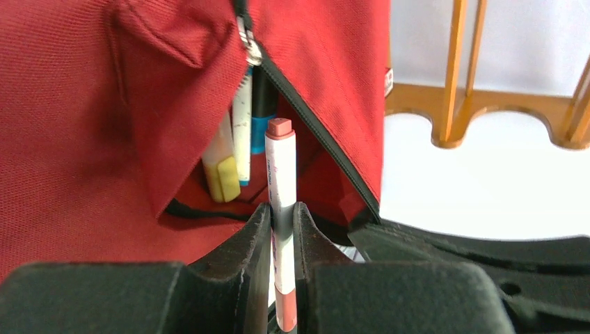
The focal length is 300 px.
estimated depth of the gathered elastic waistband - Not visible.
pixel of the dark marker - (263,94)
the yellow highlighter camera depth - 20.3 cm.
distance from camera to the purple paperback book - No purple paperback book visible.
